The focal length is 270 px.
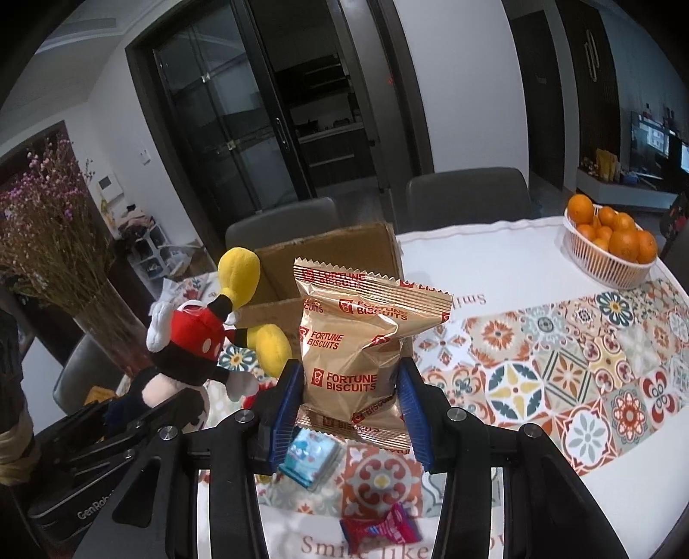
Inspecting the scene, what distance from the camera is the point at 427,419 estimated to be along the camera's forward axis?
0.073m

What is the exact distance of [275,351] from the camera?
6.02 inches

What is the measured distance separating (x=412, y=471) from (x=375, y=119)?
160.0 cm

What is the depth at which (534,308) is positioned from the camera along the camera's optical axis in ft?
1.208

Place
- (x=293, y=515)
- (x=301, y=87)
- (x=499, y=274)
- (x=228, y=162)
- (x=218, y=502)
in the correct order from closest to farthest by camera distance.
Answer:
1. (x=218, y=502)
2. (x=293, y=515)
3. (x=499, y=274)
4. (x=228, y=162)
5. (x=301, y=87)

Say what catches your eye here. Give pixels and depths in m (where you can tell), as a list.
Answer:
- red-pink wrapper [381, 527]
- worktop [495, 250]: 0.505 m
- light blue packet [312, 458]: 0.270 m
- gold biscuit packet [358, 340]: 0.099 m

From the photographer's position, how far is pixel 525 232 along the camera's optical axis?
525mm

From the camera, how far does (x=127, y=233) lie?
131.3 centimetres

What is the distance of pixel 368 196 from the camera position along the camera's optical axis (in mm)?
2783

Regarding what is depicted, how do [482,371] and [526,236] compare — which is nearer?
[482,371]

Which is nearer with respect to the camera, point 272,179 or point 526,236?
point 526,236

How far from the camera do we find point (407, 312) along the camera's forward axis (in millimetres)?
98

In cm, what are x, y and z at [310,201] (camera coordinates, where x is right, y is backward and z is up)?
(-10.1, -66.9, 25.1)

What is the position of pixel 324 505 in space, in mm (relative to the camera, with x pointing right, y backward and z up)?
(-29, -243, -249)

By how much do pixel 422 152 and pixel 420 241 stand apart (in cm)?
87.5

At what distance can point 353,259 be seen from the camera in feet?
1.404

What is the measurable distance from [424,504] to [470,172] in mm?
726

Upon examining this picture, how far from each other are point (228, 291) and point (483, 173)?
2.324 ft
